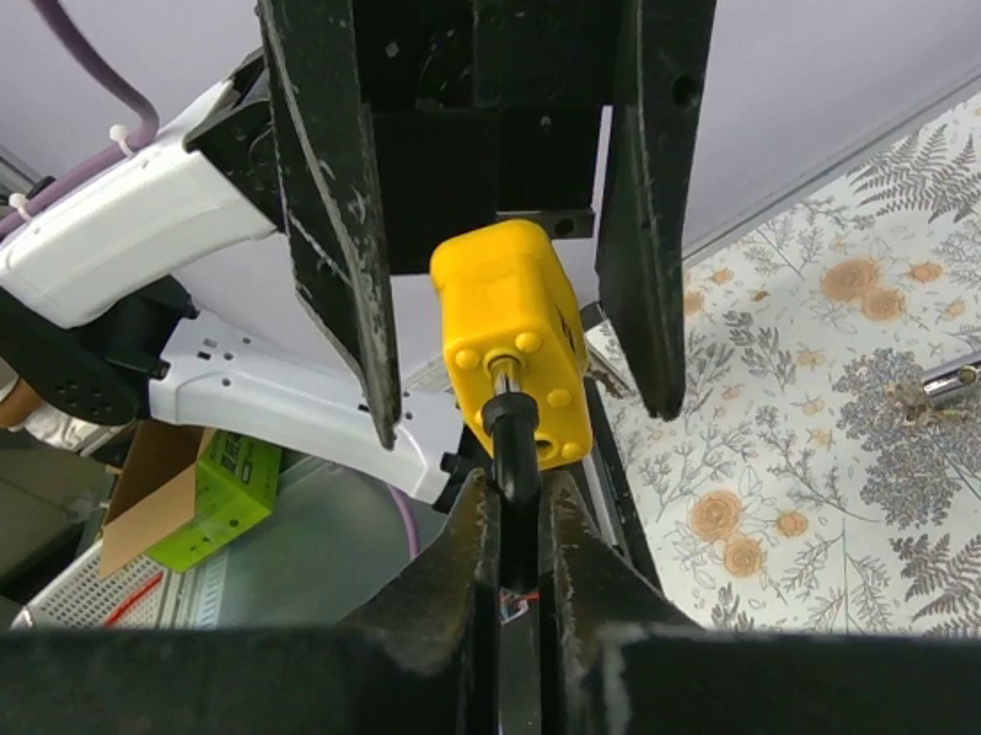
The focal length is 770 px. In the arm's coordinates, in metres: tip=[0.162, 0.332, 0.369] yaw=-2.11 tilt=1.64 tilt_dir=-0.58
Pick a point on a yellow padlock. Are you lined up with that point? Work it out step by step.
Yellow padlock: pixel (513, 318)
Spot straight below the gripper: (523, 483)
Error right in the picture ~ 0.009 m
Error up in the picture ~ 0.025 m
Picture right, in the arm's axes = (cos(yaw), sin(yaw)) = (cos(-2.11), sin(-2.11)) = (-0.513, -0.858)
Picture up, in the arm's axes = (-sin(yaw), cos(yaw)) = (0.858, -0.513)
Move = error right * picture right + error up * picture up = 0.009 * (-0.513, -0.858) + 0.025 * (0.858, -0.513) = (0.017, -0.021) m
New position = tip + move = (0.162, 0.332) + (0.017, -0.021) = (0.179, 0.311) m
Length of the move = sqrt(0.017**2 + (-0.021)**2) = 0.027 m
Lined up (within 0.02 m)? 0.027 >= 0.02, so no
